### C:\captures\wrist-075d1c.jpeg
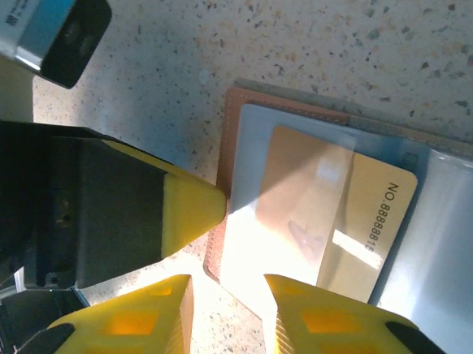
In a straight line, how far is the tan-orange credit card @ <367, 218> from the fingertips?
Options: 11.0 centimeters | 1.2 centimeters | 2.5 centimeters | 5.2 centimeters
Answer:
5.2 centimeters
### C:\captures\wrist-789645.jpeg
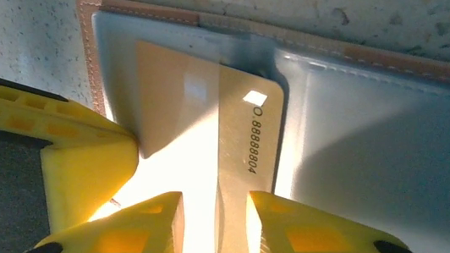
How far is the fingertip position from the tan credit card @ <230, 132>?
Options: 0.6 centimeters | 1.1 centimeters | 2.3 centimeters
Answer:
2.3 centimeters
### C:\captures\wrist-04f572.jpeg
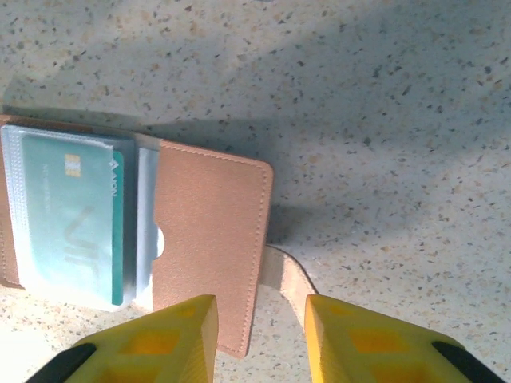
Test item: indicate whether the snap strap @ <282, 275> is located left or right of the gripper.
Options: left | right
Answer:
right
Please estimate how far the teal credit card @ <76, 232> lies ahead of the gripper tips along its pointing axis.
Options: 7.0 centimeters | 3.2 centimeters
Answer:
7.0 centimeters
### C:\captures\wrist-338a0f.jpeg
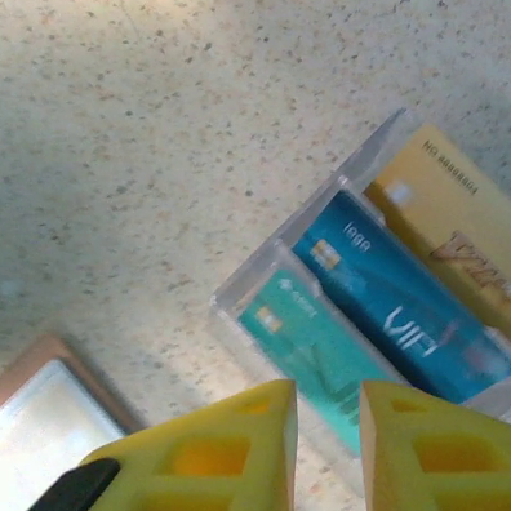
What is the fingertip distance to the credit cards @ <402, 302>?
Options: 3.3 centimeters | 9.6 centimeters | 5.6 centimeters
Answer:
9.6 centimeters
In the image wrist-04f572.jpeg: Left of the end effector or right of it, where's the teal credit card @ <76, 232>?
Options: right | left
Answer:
left
